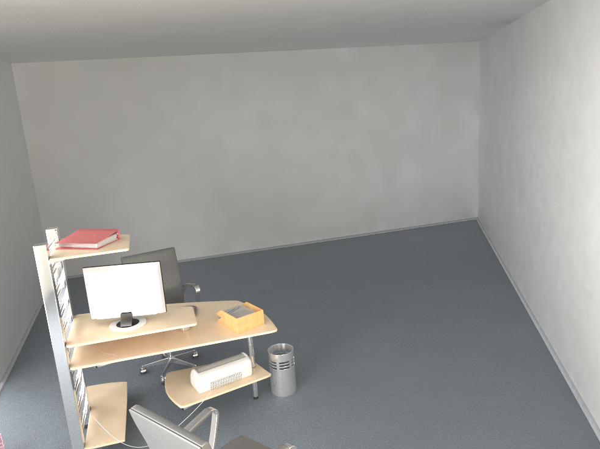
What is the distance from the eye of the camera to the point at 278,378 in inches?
169

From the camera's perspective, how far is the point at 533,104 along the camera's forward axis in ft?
17.3

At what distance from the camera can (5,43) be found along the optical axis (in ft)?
16.5

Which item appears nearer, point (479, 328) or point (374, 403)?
point (374, 403)

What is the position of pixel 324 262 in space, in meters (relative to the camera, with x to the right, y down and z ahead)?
(0.35, 0.54, 7.66)

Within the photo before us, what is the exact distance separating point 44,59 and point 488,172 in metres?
6.35

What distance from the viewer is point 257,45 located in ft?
22.4

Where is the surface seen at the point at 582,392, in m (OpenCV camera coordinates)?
(2.09, 1.24, 3.96)

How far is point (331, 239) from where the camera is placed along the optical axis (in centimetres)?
879

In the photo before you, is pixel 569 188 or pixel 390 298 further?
pixel 390 298

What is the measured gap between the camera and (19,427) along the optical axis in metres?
4.16

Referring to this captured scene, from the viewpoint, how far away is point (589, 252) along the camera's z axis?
374cm

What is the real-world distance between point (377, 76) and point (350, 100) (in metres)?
0.58

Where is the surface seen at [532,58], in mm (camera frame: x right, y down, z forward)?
(2281, -1631, 5278)

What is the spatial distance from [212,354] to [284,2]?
10.5ft

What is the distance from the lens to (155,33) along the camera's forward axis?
4.98m

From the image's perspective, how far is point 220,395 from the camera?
4.40m

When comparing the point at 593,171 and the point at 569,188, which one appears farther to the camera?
the point at 569,188

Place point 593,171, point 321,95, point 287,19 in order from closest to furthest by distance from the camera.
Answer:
point 593,171
point 287,19
point 321,95

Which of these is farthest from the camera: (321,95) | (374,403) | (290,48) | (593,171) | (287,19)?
(321,95)

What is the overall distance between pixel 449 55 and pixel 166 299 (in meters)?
6.28

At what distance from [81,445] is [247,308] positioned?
145 centimetres

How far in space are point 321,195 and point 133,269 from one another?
17.1ft
